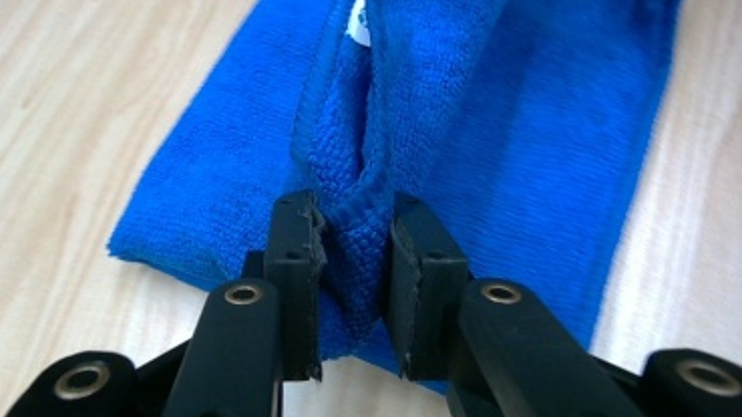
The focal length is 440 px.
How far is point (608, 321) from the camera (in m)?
0.122
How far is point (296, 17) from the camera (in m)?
0.195
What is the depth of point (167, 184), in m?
0.167
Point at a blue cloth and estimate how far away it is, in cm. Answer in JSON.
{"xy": [483, 113], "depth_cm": 15.5}
